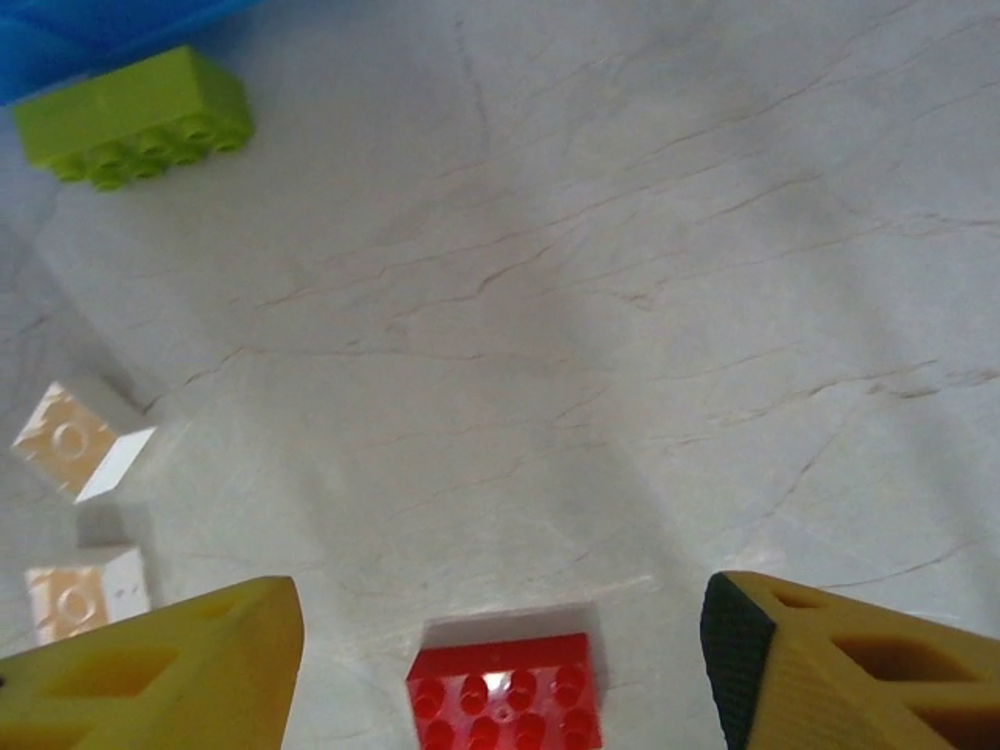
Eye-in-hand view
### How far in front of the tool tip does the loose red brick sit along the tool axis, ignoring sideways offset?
About 6.9 centimeters, forward only.

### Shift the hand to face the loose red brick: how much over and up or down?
Move 0.2 centimeters to the right and 11.5 centimeters down.

